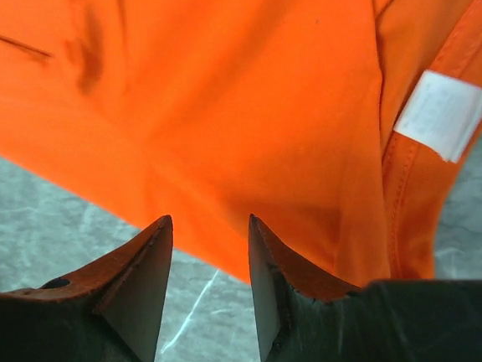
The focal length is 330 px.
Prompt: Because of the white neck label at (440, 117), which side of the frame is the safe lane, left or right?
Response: left

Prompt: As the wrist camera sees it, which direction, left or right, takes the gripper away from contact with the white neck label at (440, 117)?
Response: left

